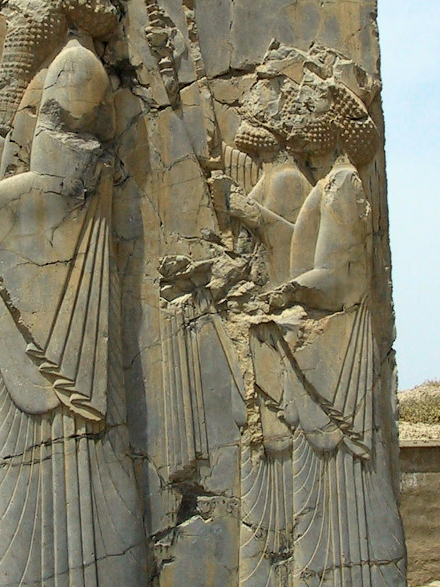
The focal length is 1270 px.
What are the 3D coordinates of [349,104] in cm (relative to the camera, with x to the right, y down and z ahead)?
(55, -80, 541)

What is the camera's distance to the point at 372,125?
5.49 meters

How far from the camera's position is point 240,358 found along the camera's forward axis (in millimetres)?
5238

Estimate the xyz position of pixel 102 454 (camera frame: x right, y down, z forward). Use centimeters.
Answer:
(-45, 60, 480)

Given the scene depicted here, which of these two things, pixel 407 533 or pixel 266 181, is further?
pixel 407 533

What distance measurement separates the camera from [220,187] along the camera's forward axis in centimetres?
524

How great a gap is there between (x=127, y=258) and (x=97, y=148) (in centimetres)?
47

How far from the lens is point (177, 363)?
509 centimetres

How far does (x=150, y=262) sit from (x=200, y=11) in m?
1.11

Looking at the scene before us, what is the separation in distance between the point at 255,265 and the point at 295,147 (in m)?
0.53

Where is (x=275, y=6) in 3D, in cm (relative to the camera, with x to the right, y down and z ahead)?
(24, -124, 545)

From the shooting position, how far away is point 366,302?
5379 millimetres

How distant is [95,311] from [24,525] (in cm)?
83

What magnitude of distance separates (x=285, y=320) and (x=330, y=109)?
0.91 meters

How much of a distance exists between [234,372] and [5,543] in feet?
3.85

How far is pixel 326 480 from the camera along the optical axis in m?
5.26

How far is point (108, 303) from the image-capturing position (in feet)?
16.0

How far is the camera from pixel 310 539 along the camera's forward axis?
5.22m

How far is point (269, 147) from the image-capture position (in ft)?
17.5

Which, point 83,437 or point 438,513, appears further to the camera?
point 438,513

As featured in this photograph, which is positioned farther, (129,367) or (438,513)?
(438,513)
